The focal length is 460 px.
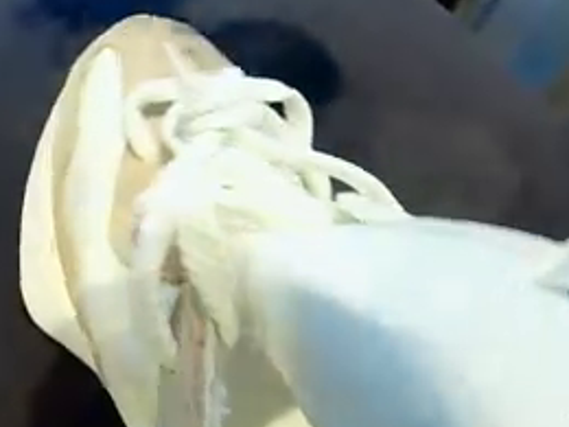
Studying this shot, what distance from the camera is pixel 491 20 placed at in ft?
2.264

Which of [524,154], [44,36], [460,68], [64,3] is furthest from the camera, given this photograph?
[460,68]

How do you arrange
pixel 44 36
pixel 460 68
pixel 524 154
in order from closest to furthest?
pixel 44 36 → pixel 524 154 → pixel 460 68

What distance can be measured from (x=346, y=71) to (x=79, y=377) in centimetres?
25.6

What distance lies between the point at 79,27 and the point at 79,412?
0.243 meters

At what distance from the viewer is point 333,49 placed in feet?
1.058

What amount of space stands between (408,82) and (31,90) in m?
0.256

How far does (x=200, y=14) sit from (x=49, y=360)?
249 mm

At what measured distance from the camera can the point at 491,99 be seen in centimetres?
35.7

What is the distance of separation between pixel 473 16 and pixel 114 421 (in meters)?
0.831

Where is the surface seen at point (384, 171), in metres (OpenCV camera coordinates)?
(0.061, -0.026, 0.276)

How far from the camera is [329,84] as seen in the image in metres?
0.301

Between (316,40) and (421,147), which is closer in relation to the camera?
(421,147)

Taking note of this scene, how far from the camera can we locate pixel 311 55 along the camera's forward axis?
31.1cm

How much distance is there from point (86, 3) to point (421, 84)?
0.248 metres

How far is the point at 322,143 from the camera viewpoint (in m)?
0.273

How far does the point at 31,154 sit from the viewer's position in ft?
0.716

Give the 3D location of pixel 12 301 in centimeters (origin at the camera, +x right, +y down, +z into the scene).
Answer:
(-12.2, 3.7, 18.0)

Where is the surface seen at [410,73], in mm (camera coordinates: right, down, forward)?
(99, -108, 335)

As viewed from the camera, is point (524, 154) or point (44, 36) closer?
point (44, 36)

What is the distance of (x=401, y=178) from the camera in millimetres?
278

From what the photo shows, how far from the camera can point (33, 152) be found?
219 mm

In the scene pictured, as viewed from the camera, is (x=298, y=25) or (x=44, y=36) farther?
(x=298, y=25)
